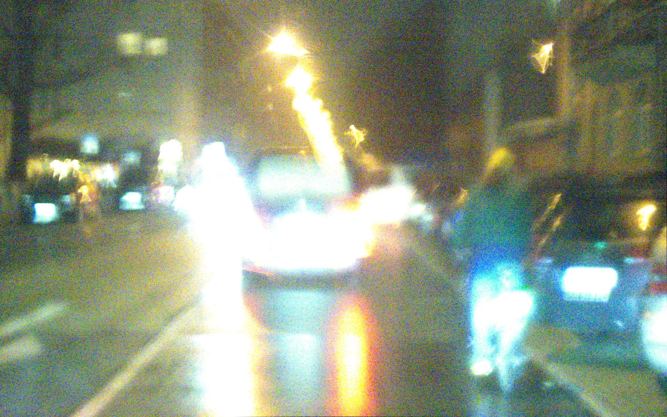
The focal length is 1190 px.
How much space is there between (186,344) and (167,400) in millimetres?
2788

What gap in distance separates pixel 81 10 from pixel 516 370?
71.8 m

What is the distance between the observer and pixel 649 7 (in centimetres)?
2980

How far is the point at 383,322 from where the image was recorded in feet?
43.5

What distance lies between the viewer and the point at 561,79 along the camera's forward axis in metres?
45.8

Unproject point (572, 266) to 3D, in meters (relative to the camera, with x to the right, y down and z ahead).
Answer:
(1.99, 0.50, 9.80)

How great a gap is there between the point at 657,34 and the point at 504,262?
23073 millimetres

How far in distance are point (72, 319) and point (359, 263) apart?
17.6 feet

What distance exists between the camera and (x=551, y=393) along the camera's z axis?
8.76 meters

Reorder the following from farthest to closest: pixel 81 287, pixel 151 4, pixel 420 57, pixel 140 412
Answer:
pixel 151 4 → pixel 420 57 → pixel 81 287 → pixel 140 412

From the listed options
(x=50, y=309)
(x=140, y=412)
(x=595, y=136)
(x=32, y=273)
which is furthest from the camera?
(x=595, y=136)

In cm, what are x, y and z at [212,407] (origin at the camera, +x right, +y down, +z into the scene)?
(-82, 139, 818)

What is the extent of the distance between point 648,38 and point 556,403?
23.1 m

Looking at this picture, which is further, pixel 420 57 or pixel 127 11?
pixel 127 11

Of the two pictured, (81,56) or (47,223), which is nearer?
(47,223)

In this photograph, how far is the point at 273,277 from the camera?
56.2ft

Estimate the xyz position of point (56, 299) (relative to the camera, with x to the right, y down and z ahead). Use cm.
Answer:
(-339, 117, 1466)

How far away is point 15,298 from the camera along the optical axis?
14.6 meters

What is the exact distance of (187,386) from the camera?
8957mm

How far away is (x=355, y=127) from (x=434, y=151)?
25247mm

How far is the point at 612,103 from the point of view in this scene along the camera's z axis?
35758 mm

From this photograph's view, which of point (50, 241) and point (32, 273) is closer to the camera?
point (32, 273)

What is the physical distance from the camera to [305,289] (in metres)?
17.1
